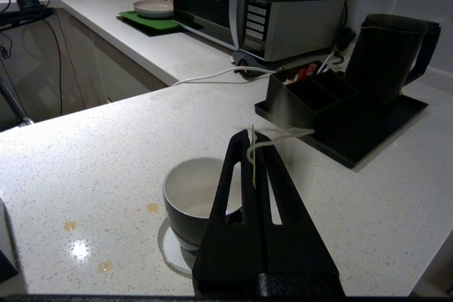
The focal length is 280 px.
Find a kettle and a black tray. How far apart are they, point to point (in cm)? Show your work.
Kettle: pixel (385, 54), depth ≈ 54.7 cm
Black tray: pixel (360, 134), depth ≈ 54.8 cm
Gap across the image ≈ 16.9 cm
Depth gap = 54.8 - 54.7 = 0.1 cm
Total distance = sqrt(gap across the image^2 + depth gap^2) = sqrt(16.9^2 + 0.1^2) = 16.9 cm
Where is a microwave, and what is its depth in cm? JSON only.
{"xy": [285, 25], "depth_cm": 72.5}
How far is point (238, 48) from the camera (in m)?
0.793
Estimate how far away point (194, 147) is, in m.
0.494
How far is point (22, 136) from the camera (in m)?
0.486
